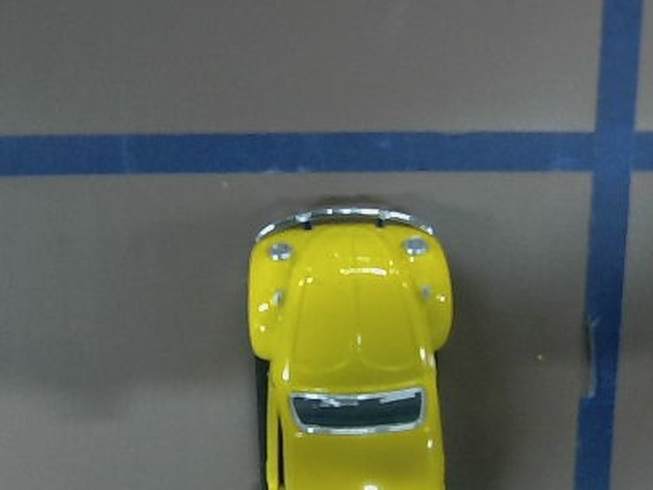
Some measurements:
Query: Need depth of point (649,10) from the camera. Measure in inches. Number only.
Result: 7
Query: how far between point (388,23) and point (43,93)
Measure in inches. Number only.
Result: 3
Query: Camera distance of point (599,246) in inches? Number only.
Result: 8
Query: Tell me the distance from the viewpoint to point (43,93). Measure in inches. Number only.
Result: 7
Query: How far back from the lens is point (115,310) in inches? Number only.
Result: 7
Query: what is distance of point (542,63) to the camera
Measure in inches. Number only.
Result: 7
